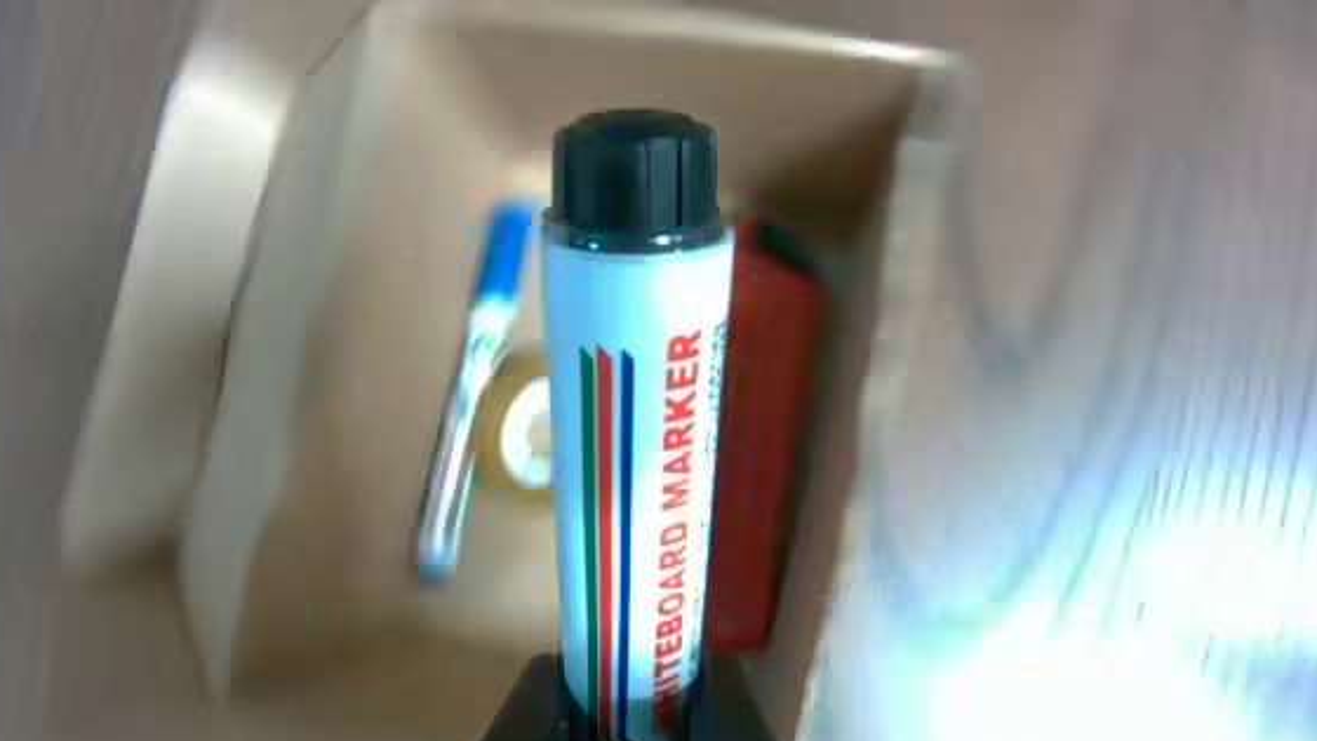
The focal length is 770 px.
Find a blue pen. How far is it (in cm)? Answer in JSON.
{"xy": [471, 375], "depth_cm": 28.0}
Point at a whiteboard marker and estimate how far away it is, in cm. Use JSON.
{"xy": [643, 403], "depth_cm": 6.3}
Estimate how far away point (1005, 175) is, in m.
0.27
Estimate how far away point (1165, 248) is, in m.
0.25
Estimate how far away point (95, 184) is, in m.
0.33
